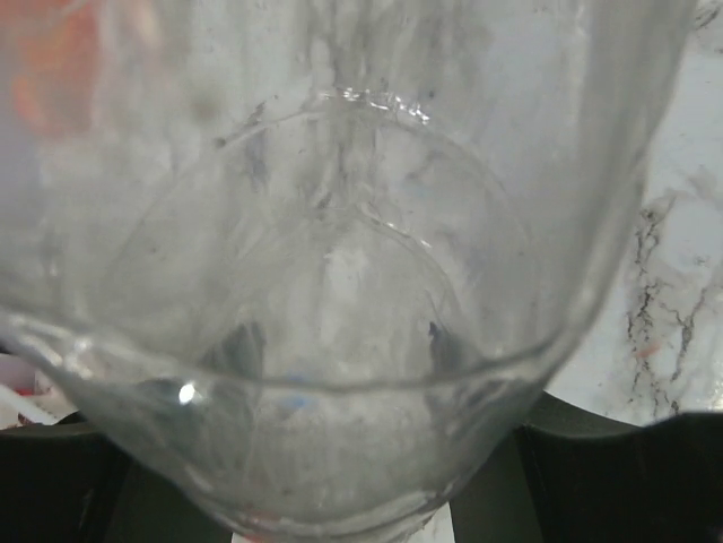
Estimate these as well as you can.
Q: Of the surface at (43, 414) and the surface at (575, 269), which lies nearer to the camera?
A. the surface at (575, 269)
B. the surface at (43, 414)
A: A.
Q: The surface at (529, 217) — depth?
A. 104.3 cm
B. 12.0 cm
C. 50.8 cm
D. 24.7 cm
A: D.
Q: Of the surface at (146, 451) and the surface at (490, 351), which one is farther from the camera?
A. the surface at (146, 451)
B. the surface at (490, 351)
A: B.
Q: For the log: distance between the surface at (597, 53) and the surface at (43, 414)?
A. 80.1 cm
B. 45.0 cm
A: B.
